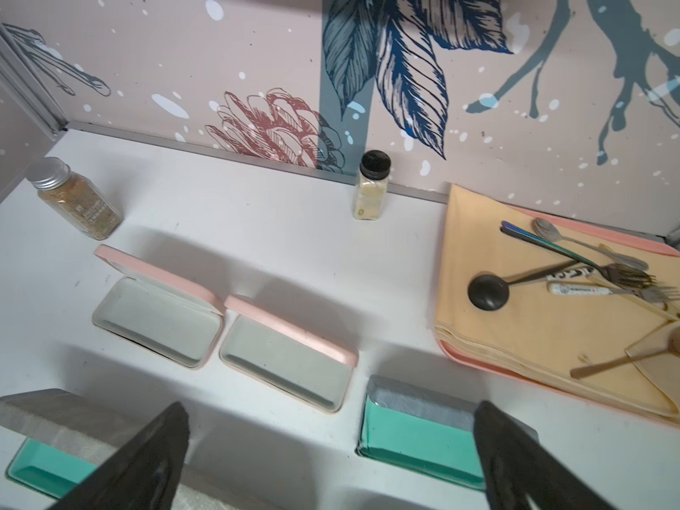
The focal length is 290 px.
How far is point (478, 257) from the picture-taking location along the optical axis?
1.497ft

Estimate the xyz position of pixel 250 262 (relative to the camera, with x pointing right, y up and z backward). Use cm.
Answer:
(-13.5, -1.1, -42.4)

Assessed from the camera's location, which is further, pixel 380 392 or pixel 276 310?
pixel 276 310

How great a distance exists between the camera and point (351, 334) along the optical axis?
390mm

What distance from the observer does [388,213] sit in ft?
1.628

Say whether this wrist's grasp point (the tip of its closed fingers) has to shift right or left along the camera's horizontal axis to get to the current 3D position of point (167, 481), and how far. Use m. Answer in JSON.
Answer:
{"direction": "left", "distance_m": 0.047}

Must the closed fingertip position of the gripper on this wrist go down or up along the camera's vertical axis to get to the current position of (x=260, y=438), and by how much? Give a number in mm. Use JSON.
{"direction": "down", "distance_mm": 147}

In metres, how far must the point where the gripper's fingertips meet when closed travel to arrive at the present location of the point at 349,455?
0.286

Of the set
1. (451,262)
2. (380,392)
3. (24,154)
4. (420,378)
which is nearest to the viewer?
(380,392)

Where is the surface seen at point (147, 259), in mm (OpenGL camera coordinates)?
(-287, -6, -411)

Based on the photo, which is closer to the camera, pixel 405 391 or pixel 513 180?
pixel 405 391

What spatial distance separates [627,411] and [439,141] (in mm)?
430

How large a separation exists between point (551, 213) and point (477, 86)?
30.4cm

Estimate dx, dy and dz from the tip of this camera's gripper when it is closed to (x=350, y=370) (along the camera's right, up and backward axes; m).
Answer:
(0.017, -0.088, -0.274)

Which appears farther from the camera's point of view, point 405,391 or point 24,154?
point 24,154

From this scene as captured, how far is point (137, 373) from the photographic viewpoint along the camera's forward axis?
0.342 m

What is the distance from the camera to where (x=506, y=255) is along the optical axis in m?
0.472

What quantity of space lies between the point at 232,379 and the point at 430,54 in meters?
0.481

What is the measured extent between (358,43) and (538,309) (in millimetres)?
439

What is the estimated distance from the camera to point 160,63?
45.5cm

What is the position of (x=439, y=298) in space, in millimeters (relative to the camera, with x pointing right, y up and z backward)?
(137, -57, -406)

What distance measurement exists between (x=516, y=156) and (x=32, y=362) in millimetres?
753

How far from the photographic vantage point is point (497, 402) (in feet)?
1.220

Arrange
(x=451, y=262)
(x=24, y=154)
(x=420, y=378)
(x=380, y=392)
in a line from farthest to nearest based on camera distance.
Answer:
1. (x=24, y=154)
2. (x=451, y=262)
3. (x=420, y=378)
4. (x=380, y=392)

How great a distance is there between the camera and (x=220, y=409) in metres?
0.334

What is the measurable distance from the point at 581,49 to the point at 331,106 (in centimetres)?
33.4

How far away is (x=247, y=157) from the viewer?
1.734 feet
